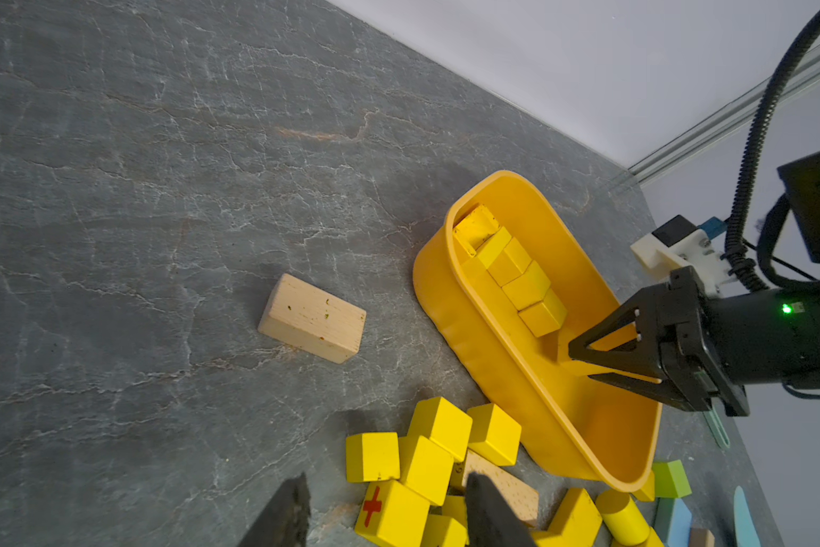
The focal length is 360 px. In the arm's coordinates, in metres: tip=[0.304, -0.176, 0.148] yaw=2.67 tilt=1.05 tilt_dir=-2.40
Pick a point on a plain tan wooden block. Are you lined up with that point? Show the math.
Plain tan wooden block: pixel (313, 318)
Going straight down, the gripper lands at: (254, 497)
Offset right in the image ~ 0.014 m
Offset up in the image ~ 0.090 m
Image right, in the arm's axes = (cos(yaw), sin(yaw)) = (cos(2.67), sin(2.67)) = (-0.891, 0.454)
Image up, in the arm's axes = (-sin(yaw), cos(yaw)) = (-0.454, -0.891)
Move = offset right * image right + offset up * image up = 0.014 * (-0.891, 0.454) + 0.090 * (-0.454, -0.891) = (-0.053, -0.074) m
Goal = tip + move = (0.304, -0.176) + (-0.053, -0.074) = (0.251, -0.250) m
Distance to move = sqrt((-0.053)**2 + (-0.074)**2) = 0.091 m
Lined up (within 0.02 m)? 0.091 >= 0.02, so no
